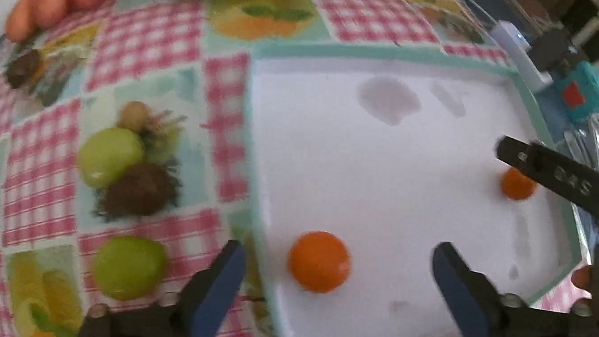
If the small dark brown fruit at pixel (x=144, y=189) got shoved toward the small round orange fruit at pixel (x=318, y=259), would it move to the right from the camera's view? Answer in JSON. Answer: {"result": "yes"}
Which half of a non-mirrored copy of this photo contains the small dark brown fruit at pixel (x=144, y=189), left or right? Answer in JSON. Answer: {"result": "left"}
